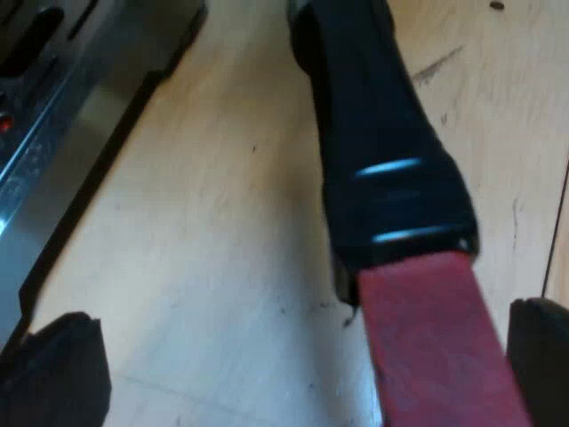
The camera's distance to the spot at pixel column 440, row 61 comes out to 0.343 m.
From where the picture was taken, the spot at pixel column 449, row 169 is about 0.092 m away.
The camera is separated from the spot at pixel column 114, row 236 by 0.309 m.
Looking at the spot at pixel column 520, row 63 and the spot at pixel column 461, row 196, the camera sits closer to the spot at pixel column 461, row 196.
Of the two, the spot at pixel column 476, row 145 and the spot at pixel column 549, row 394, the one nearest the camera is the spot at pixel column 549, row 394.
